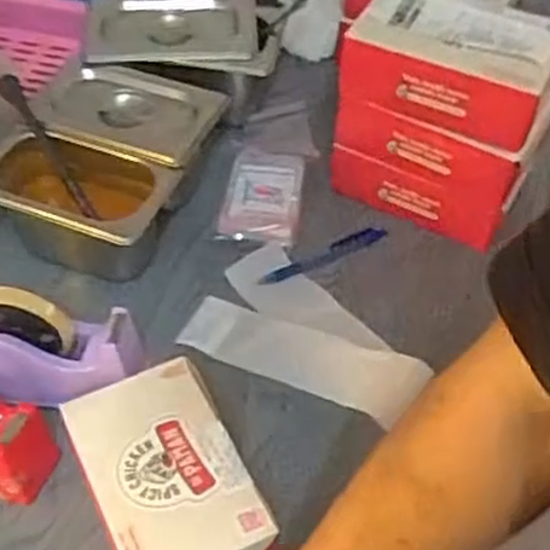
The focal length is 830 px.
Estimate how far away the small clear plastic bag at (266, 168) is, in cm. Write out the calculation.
Opposite edges: (287, 108), (250, 242)
Real size ≈ 14.7 cm
Size in pixels = √((287 − 250)² + (242 − 108)²) = 139 px
Depth = focal length × real size ÷ size in pixels = 830 × 14.7 ÷ 139 = 87.8 cm
